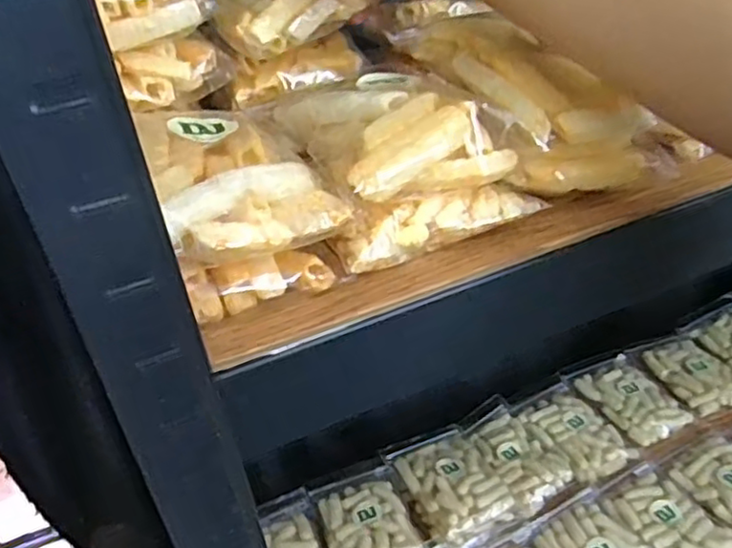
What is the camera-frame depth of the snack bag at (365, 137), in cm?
28.2
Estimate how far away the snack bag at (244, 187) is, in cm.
25.9
